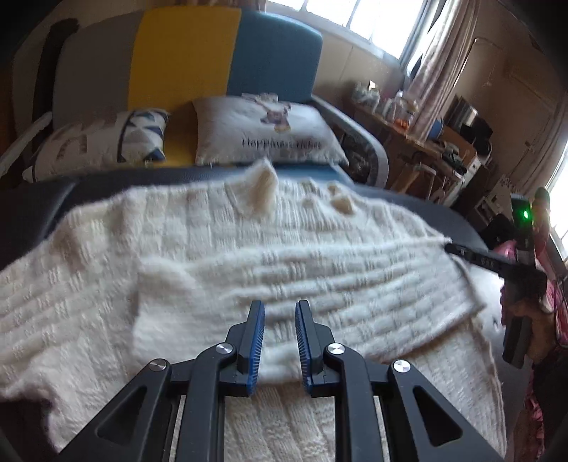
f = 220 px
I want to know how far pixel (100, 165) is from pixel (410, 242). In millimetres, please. 682 millimetres
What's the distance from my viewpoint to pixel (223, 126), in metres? 0.558 metres
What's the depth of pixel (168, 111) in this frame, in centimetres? 61.4 centimetres
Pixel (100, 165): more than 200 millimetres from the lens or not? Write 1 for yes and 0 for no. 1
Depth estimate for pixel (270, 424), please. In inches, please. 3.7 inches
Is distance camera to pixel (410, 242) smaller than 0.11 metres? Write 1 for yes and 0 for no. 0
